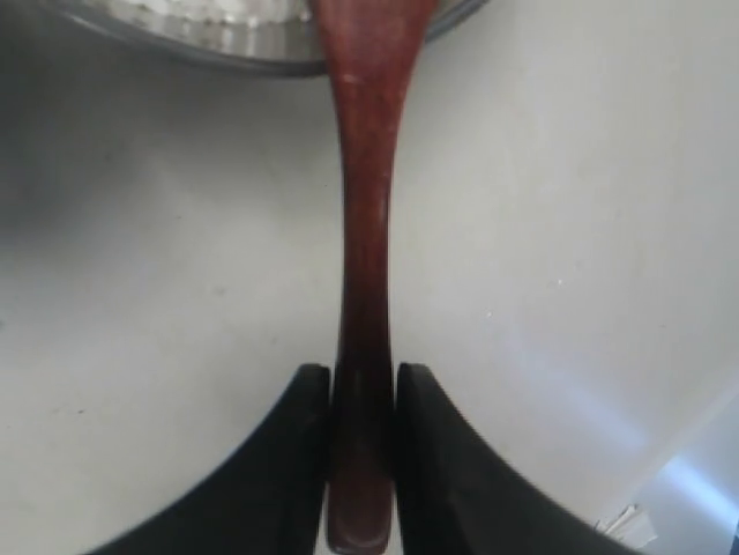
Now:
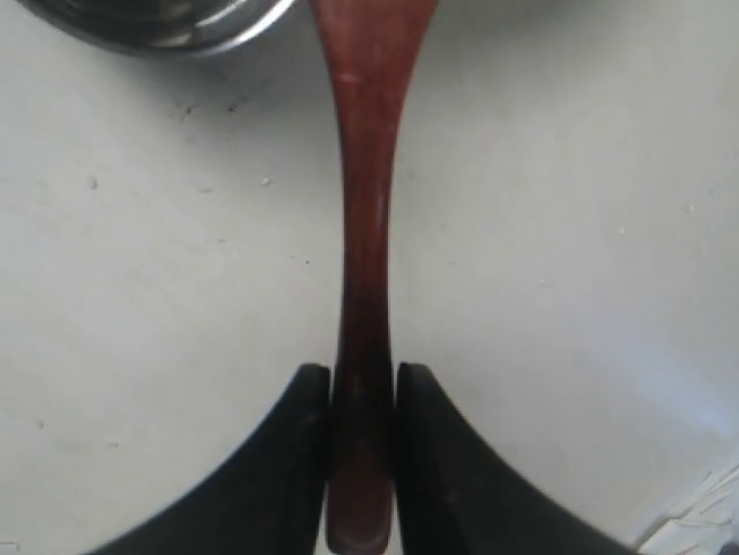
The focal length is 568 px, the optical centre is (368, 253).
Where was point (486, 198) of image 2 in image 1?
[323, 303]
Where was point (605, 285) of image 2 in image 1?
[474, 370]
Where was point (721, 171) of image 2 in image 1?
[585, 243]
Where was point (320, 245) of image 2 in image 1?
[96, 390]
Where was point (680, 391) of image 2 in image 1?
[561, 455]
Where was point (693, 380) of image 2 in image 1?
[573, 443]
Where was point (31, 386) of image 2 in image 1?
out of view
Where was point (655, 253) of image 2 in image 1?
[524, 331]
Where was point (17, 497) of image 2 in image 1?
out of view
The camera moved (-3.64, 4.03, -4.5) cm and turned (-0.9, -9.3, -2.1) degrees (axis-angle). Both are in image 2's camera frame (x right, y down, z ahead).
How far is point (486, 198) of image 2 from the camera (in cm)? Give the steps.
Same point in image 1: (323, 303)
Lens distortion: small
With the camera's turn undone = (323, 303) rotated by (0.9, 9.3, 2.1) degrees = (414, 294)
Shift in y = 294 - 198 = 96 px
Pixels from centre = 294 - 253 = 41 px
Depth = (focal length * move down - pixels from centre * move ahead) / shift = (568 * 4.03 - 41 * (-4.5)) / 96 = (2289.04 - (-184.5)) / 96 = 2473.54 / 96 = 25.8 cm
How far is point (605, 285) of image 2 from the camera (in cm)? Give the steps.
Same point in image 1: (474, 370)
Lens distortion: small
With the camera's turn undone = (474, 370) rotated by (0.9, 9.3, 2.1) degrees = (568, 371)
Shift in y = 371 - 285 = 86 px
Pixels from centre = 371 - 253 = 118 px
Depth = (focal length * move down - pixels from centre * move ahead) / shift = (568 * 4.03 - 118 * (-4.5)) / 86 = (2289.04 - (-531)) / 86 = 2820.04 / 86 = 32.8 cm
